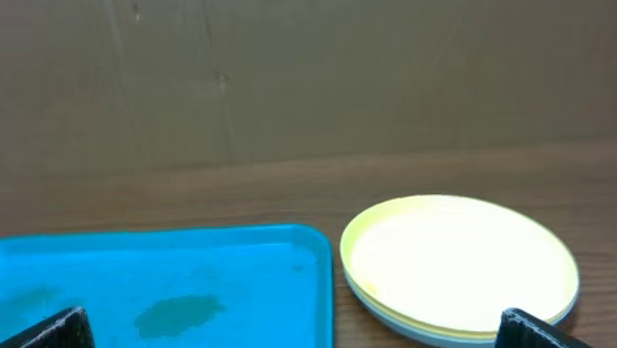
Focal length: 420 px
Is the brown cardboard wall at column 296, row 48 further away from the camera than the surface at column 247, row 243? Yes.
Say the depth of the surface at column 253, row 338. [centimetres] The surface at column 253, row 338 sits about 32.9 cm away.
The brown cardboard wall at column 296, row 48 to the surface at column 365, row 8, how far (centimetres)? Around 10.4 cm.
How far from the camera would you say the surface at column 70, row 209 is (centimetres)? 56.7 cm, roughly.
